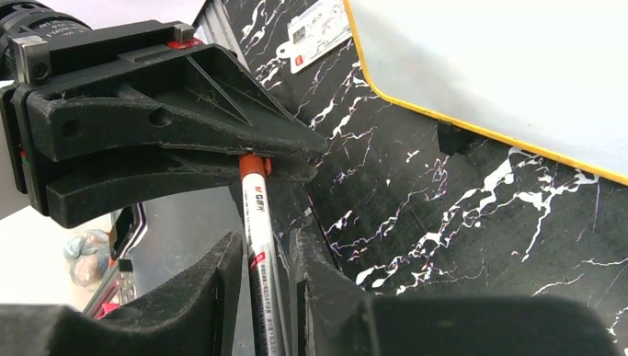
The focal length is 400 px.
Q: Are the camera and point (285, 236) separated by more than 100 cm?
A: Nope.
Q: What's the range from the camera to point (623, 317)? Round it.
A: It's about 26 cm away.
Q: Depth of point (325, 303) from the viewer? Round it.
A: 8 cm from the camera.
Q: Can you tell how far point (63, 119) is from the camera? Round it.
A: It's 13 cm away.
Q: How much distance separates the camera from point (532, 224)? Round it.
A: Maybe 31 cm.
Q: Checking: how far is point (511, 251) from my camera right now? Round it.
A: Its depth is about 31 cm.
